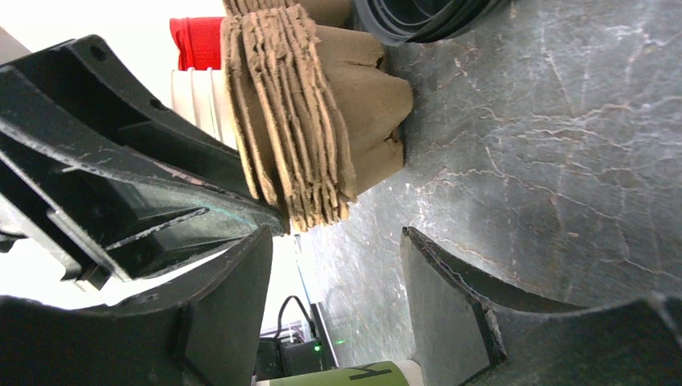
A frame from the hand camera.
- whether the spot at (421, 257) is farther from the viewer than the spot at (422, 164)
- No.
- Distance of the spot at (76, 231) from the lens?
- I'd say 150 mm.
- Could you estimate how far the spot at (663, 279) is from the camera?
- Close to 80 mm.
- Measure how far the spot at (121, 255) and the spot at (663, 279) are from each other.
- Around 194 mm.
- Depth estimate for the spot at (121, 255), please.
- 161 mm from the camera.
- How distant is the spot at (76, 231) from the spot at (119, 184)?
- roughly 26 mm
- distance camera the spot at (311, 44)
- It's roughly 149 mm from the lens.
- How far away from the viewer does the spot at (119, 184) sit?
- About 155 mm from the camera.
